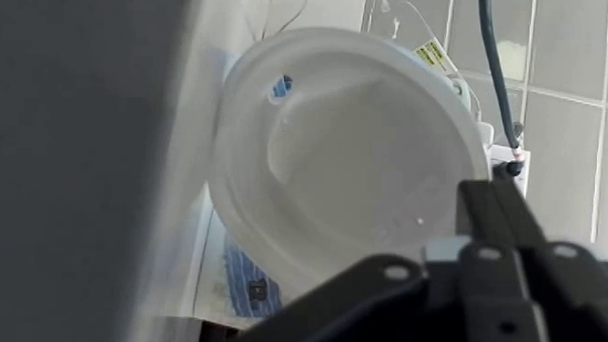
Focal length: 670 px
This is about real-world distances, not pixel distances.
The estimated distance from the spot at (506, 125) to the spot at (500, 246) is 48.6cm.
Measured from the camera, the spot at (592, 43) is 76.4cm away.
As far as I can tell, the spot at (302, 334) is 10.4cm from the camera.
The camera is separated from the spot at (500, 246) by 12.7cm.
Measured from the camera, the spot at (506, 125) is 58.8cm away.
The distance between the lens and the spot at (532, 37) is 75.5cm.
